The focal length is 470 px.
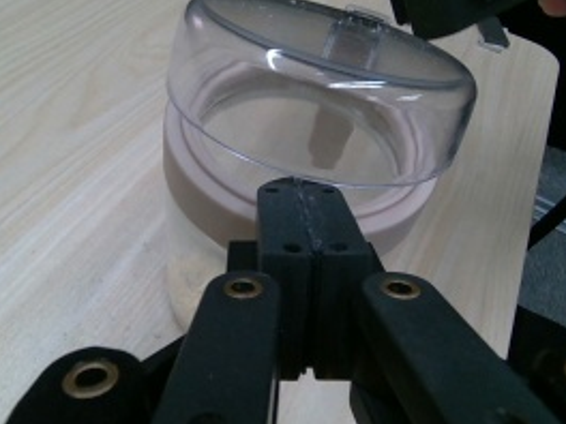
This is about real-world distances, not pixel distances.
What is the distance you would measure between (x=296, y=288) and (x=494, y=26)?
1.295 feet

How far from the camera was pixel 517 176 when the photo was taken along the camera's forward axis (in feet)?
0.94

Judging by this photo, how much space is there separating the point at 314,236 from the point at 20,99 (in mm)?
235

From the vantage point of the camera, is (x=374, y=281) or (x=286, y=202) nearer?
(x=374, y=281)

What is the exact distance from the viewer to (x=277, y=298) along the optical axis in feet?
0.24

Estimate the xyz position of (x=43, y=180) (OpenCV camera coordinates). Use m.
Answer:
(-0.117, -0.015, 0.223)

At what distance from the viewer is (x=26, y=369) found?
0.17m

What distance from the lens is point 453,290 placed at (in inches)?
8.89

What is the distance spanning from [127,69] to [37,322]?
171 mm

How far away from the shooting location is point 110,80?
0.28 metres

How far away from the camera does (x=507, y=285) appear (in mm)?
233

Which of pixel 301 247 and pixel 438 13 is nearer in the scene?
pixel 301 247

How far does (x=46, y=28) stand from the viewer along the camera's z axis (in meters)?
0.30

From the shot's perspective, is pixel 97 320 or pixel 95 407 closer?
pixel 95 407

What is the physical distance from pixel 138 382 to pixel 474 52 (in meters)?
0.39

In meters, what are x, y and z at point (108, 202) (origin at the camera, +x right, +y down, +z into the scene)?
(-0.085, -0.005, 0.222)

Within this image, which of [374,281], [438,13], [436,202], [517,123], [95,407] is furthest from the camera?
[517,123]

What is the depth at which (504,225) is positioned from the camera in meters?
0.26

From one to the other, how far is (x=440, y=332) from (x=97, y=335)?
0.15 metres

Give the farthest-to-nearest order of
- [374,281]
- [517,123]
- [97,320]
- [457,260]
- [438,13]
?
[517,123], [457,260], [97,320], [438,13], [374,281]

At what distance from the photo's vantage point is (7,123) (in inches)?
9.54

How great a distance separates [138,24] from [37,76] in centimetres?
8.4

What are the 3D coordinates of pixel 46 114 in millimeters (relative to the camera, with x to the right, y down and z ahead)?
(-131, -54, 251)
